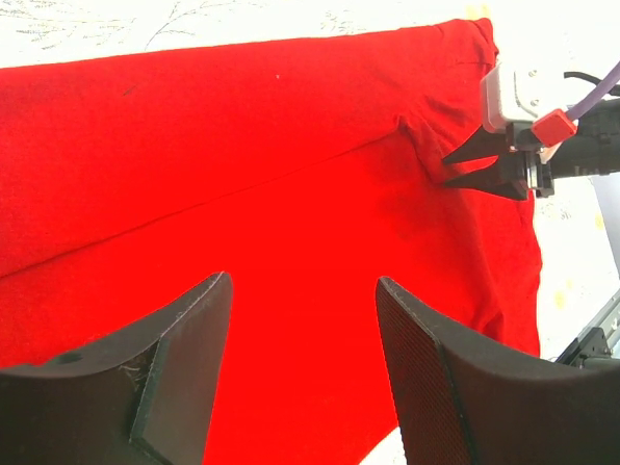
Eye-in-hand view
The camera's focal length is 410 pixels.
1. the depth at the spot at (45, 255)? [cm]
21.7 cm
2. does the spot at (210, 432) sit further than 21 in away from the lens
No
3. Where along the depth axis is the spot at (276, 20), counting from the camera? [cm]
34.2 cm
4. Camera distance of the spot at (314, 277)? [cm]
32.2 cm
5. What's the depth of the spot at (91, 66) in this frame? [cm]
24.6 cm
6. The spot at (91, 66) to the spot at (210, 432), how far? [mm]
241 mm
